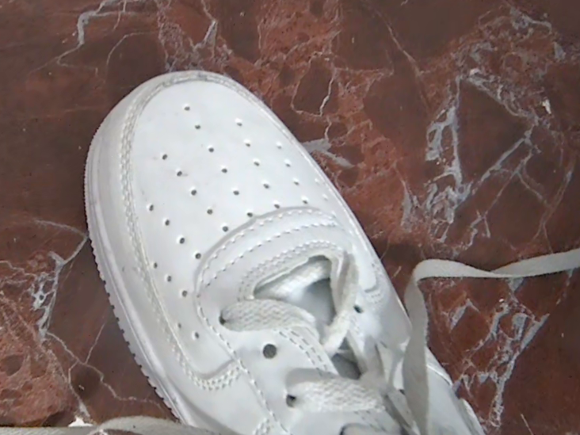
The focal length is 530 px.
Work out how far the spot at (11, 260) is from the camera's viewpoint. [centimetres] 19.1 cm
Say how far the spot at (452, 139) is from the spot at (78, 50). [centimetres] 17.8 cm
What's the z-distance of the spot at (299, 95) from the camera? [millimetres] 260 mm
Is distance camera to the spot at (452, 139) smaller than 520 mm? Yep
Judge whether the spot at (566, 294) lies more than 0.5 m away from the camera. Nope
